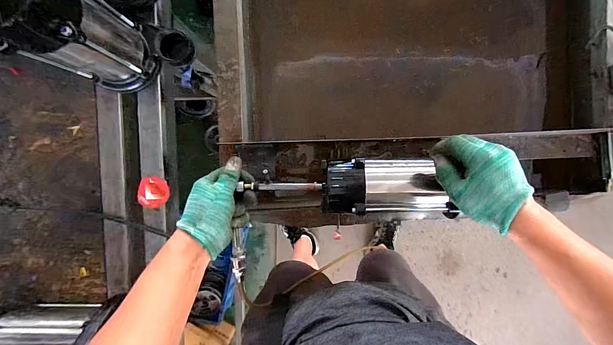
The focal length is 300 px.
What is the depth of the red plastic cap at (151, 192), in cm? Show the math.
Endpoints: (136, 194), (170, 194)
True size: about 5.9 cm
Size in the image = 170 - 136 = 34 px
Depth = focal length * true size / size in the image = 300 * 5.9 / 34 = 52.1 cm
